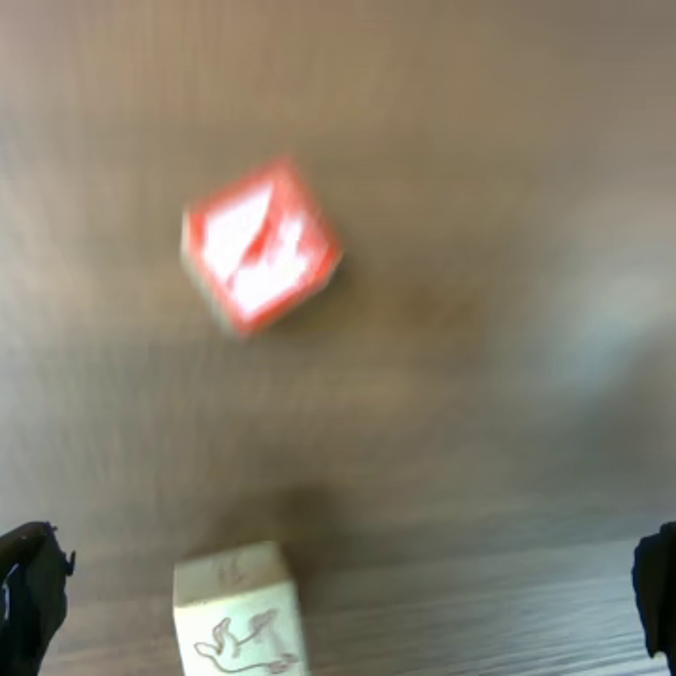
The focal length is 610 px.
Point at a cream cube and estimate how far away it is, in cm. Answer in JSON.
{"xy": [239, 611], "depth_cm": 15.8}
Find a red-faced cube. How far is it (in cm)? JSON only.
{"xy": [260, 245], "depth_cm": 15.6}
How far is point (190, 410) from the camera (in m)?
0.18
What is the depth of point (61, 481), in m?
0.17
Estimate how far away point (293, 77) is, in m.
0.19
